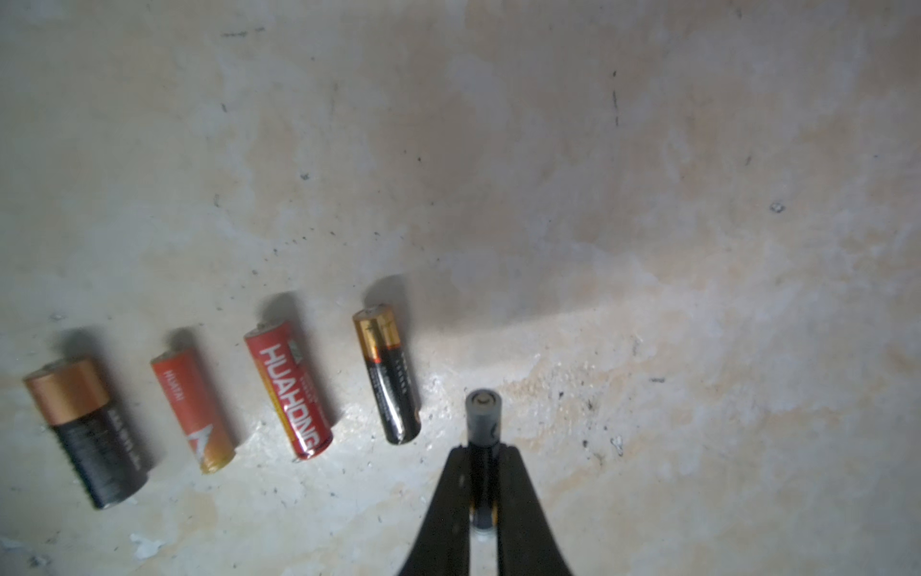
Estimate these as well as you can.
> How long is it, the black-and-gold battery at column 375, row 322 in cm?
~4.9 centimetres
> Planning a pinch grasp on the black-and-gold battery at column 375, row 322: how wide is it in cm?
~1.3 centimetres
> Tell me the actual length of the thin battery at column 177, row 370. In cm, please.
~4.3 centimetres
> How far is the black-and-gold battery at column 375, row 322 away from the dark battery at column 100, row 462 in cm?
~10.0 centimetres
